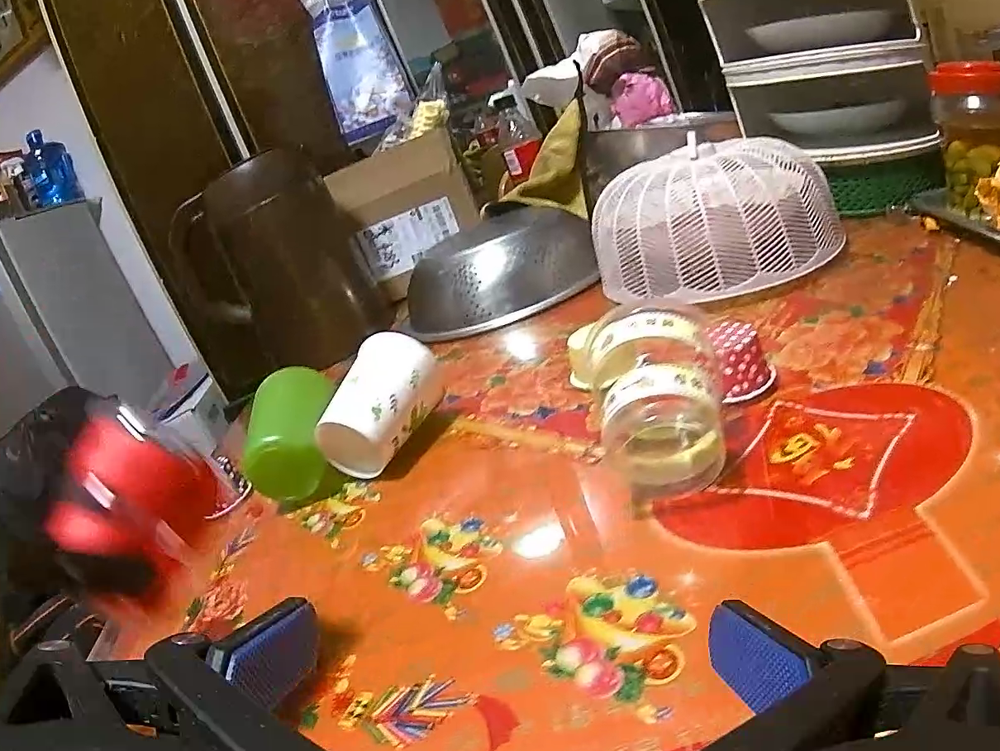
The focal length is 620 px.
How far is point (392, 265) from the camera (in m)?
0.756
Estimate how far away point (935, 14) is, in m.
0.607
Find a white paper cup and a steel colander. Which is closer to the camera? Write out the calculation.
White paper cup: pixel (379, 415), depth ≈ 37.4 cm
Steel colander: pixel (503, 283), depth ≈ 56.0 cm
Depths: 37.4 < 56.0
Closer: white paper cup
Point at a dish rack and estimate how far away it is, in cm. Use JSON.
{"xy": [821, 47], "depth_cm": 43.2}
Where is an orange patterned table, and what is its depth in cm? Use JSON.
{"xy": [896, 568], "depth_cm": 19.5}
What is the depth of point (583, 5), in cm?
99.8
